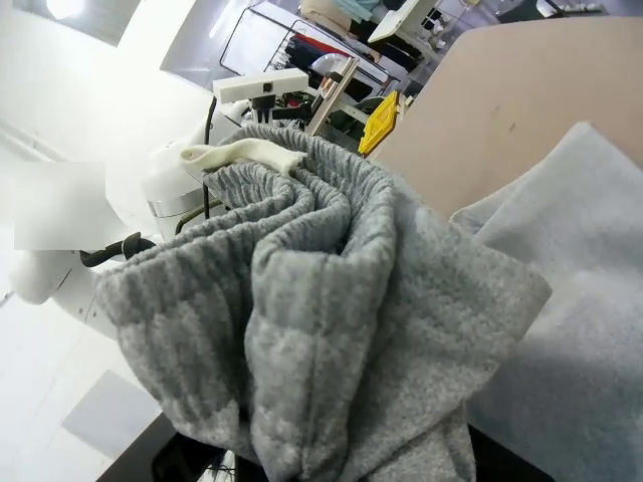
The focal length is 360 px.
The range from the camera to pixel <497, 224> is 31 cm.
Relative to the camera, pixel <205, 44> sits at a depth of 432 cm.
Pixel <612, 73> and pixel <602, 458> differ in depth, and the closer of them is pixel <602, 458>.
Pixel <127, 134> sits 361 cm from the camera.
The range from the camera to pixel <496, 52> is 45 cm.
